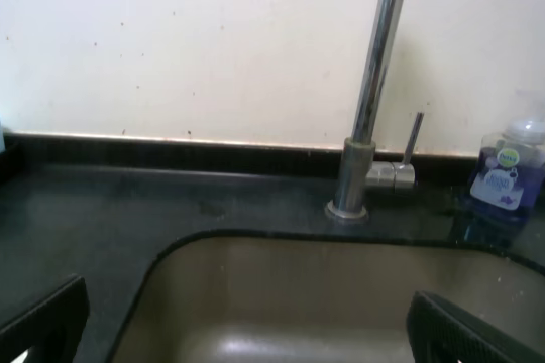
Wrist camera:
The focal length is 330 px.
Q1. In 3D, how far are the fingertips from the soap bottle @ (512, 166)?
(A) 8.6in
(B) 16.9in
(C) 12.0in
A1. B

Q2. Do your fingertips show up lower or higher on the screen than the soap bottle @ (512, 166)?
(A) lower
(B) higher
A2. A

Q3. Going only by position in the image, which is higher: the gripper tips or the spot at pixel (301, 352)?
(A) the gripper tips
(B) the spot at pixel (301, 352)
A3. A

